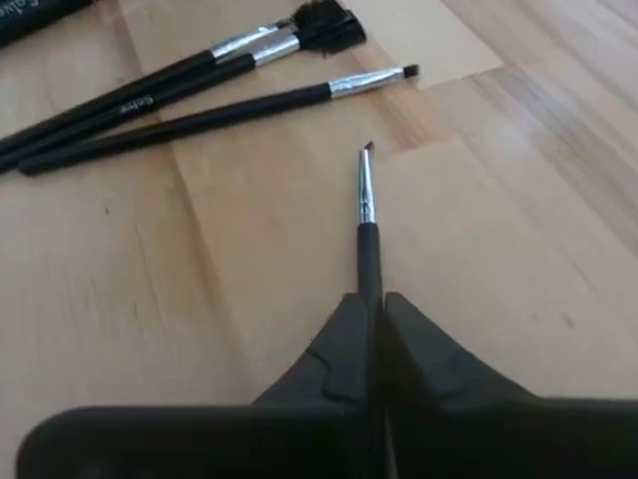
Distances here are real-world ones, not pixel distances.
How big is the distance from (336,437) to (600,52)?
5.35 inches

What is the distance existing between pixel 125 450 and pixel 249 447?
0.033 feet

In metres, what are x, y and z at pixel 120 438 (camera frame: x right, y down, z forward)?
(-0.016, 0.016, 0.035)

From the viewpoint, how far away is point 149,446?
0.115ft

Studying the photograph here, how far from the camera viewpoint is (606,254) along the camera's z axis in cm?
9.0

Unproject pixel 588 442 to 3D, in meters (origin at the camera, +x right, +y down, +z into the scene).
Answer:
(0.022, 0.017, 0.035)

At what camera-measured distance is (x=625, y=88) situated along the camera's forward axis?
0.372ft

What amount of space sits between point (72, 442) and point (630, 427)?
0.045 m

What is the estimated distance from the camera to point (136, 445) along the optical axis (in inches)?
1.38

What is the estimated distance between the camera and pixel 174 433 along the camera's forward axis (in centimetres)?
3.5

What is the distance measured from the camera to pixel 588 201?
0.096 m

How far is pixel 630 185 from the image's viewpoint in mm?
98

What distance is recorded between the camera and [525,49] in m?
0.121

